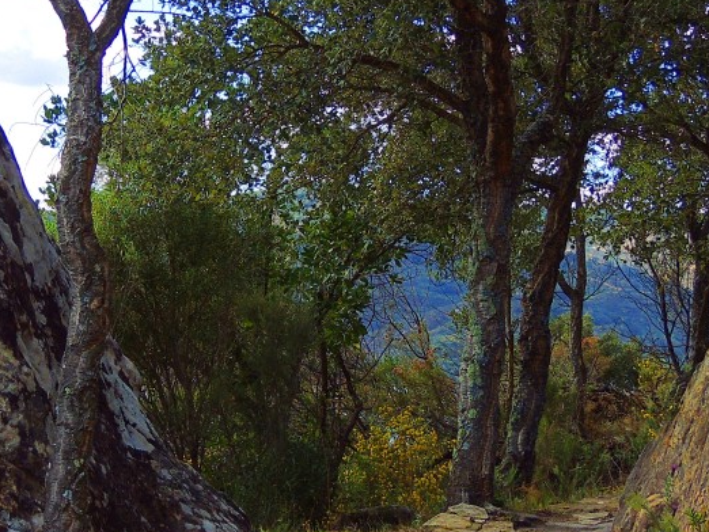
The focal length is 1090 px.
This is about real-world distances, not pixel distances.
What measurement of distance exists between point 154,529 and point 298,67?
5.39 meters

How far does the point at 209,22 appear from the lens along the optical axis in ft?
35.3

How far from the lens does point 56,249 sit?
24.3ft

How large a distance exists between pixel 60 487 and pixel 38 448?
17.5 inches

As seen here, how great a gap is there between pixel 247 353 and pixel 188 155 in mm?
2102

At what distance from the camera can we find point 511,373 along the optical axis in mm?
15579

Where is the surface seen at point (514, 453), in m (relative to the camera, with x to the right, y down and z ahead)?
(1.91, 2.27, 13.56)

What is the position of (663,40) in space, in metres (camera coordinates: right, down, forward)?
(3.50, -2.58, 12.59)

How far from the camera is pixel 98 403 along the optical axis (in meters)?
6.32

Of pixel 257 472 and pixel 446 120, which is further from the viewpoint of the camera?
pixel 446 120

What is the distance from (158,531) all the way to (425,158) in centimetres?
751

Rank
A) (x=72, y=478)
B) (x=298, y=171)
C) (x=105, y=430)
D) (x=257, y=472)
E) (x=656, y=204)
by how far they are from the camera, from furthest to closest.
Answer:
(x=656, y=204), (x=298, y=171), (x=257, y=472), (x=105, y=430), (x=72, y=478)

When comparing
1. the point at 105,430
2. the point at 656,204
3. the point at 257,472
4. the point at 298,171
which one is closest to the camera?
the point at 105,430

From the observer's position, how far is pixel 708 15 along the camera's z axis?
12.1 meters

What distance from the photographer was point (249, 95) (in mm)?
10612

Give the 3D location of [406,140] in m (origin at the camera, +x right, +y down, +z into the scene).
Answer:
(0.65, -1.59, 13.76)

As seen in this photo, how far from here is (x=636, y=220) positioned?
17670mm

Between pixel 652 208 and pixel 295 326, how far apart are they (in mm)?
9066

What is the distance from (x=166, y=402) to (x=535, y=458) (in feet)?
20.7

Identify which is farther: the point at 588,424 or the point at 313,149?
the point at 588,424

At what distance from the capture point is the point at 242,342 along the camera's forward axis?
10434 mm

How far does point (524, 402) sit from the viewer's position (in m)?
13.5
